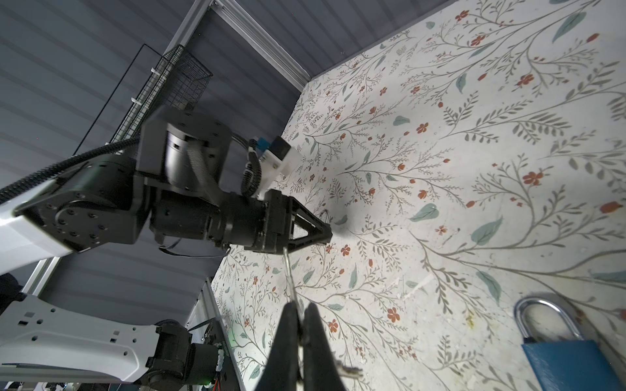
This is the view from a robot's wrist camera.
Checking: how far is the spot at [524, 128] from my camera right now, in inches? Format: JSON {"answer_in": 8.6}
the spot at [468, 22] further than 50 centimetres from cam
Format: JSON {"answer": false}
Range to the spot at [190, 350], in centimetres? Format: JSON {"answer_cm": 43.0}
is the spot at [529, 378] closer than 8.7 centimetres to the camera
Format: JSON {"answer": false}
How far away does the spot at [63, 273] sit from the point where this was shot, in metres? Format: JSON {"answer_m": 0.554}
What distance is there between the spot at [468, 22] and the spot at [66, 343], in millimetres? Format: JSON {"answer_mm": 721}
